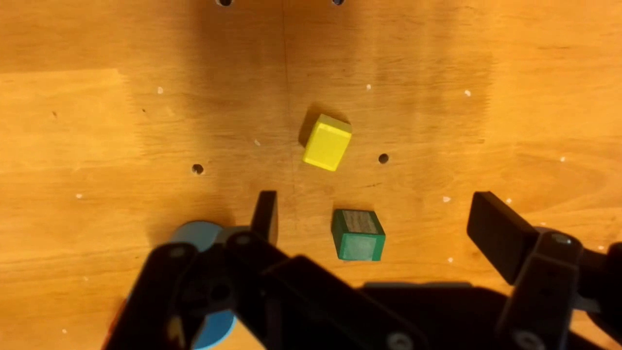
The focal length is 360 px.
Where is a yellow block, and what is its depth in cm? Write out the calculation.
Position in the image: (328, 144)
Edges: (317, 167), (337, 119)
Size in pixels = sqrt((337 - 317)^2 + (167 - 119)^2) = 52 px
Actual size ≈ 3.9 cm
Depth = focal length * actual size / size in pixels = 360 * 3.9 / 52 = 27.0 cm
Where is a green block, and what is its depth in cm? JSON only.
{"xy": [359, 236], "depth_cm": 28.0}
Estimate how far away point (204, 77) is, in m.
0.268
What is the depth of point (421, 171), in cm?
31.1
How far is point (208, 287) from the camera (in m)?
0.111
